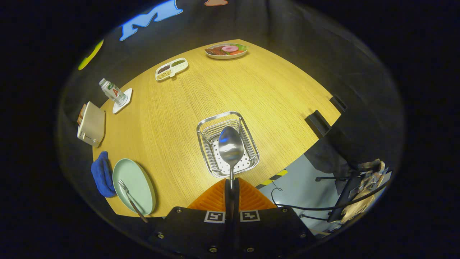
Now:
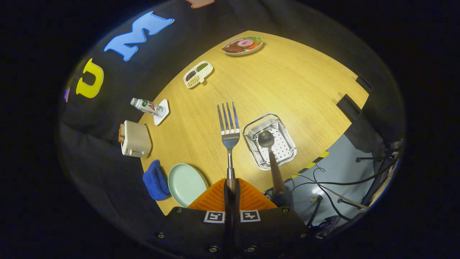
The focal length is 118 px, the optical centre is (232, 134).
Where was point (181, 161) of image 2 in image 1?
[128, 157]
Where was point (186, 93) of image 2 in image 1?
[153, 85]
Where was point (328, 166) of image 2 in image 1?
[286, 184]
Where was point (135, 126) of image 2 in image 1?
[95, 109]
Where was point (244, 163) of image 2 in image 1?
[195, 169]
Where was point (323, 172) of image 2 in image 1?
[281, 191]
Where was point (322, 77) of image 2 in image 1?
[295, 92]
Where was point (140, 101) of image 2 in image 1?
[107, 83]
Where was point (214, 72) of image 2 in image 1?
[187, 69]
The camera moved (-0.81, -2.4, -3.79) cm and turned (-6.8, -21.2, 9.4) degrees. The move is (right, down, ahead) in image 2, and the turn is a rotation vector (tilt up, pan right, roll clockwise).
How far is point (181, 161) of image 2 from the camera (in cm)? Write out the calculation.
In image 1: (128, 157)
Lens distortion: too large to triangulate
Depth by eye ≈ 41.3 cm
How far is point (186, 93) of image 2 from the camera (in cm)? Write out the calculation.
In image 1: (153, 85)
Lens distortion: too large to triangulate
Depth by eye ≈ 51.7 cm
